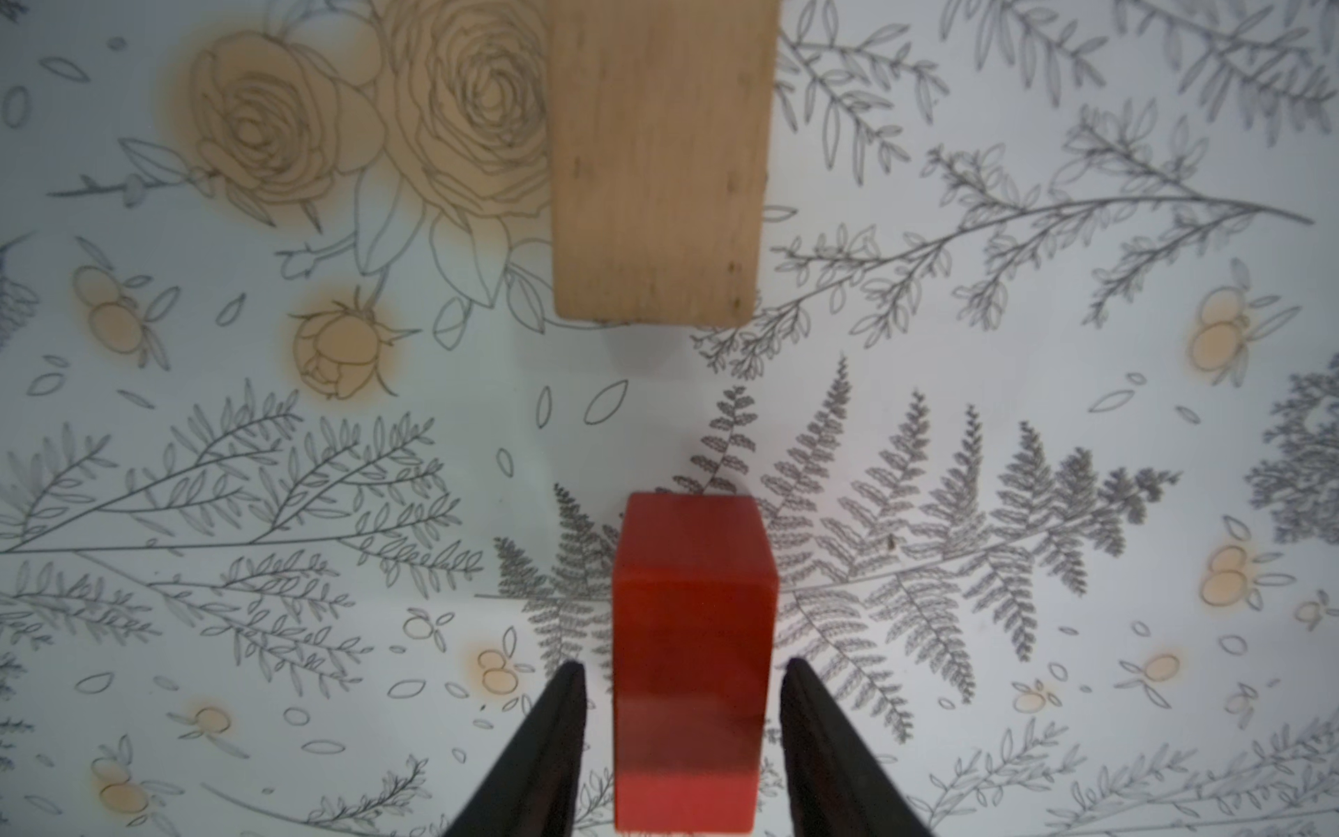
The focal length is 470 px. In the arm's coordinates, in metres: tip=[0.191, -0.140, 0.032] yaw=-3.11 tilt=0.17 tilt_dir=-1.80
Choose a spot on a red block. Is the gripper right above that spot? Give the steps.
Red block: pixel (694, 568)
Going straight down, the gripper lands at: (677, 681)
Offset right in the image ≈ 0.003 m
Offset up in the image ≈ 0.030 m
Image right, in the arm's axes = (cos(yaw), sin(yaw)) = (cos(-3.11), sin(-3.11)) = (-1.000, -0.032)
Image up, in the arm's axes = (-sin(yaw), cos(yaw)) = (0.032, -1.000)
Move = offset right × image right + offset up × image up = 0.003 × (-1.000, -0.032) + 0.030 × (0.032, -1.000) = (-0.002, -0.030) m
Target = tip + move = (0.191, -0.140) + (-0.002, -0.030) = (0.189, -0.170) m
Distance to move = √((-0.002)² + (-0.030)²) = 0.030 m
Lined up (within 0.02 m)? 0.030 ≥ 0.02, so no
